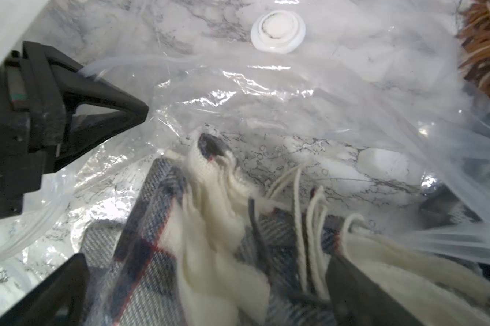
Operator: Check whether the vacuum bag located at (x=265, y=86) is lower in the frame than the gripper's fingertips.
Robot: No.
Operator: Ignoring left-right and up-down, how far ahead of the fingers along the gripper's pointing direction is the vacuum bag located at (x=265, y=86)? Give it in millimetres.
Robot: About 195 mm along the axis.
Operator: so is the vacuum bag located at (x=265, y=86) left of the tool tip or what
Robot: no
